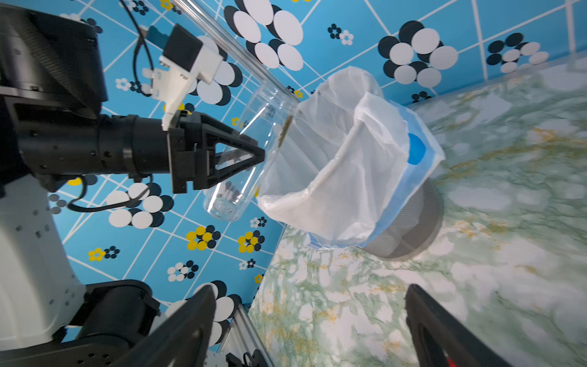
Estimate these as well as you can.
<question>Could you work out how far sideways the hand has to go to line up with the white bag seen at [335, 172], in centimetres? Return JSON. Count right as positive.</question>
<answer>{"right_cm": 3.1}</answer>
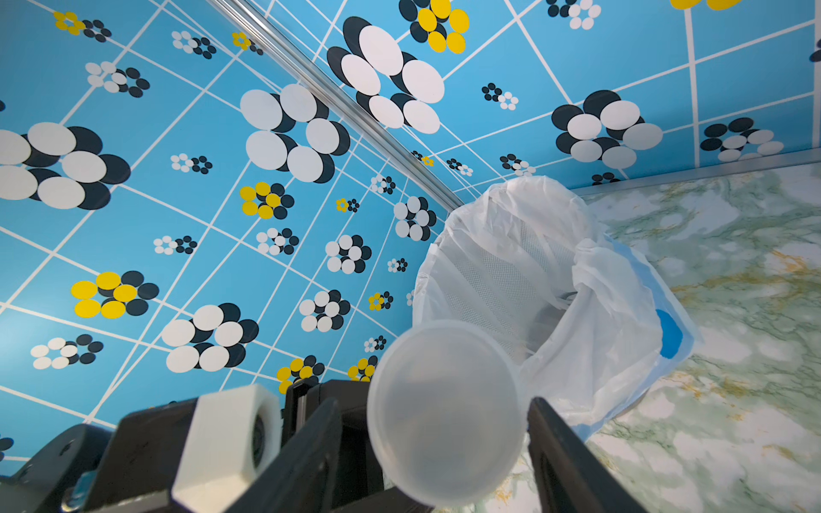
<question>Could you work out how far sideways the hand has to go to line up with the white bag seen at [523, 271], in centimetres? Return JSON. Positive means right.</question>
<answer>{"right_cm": 15.0}</answer>
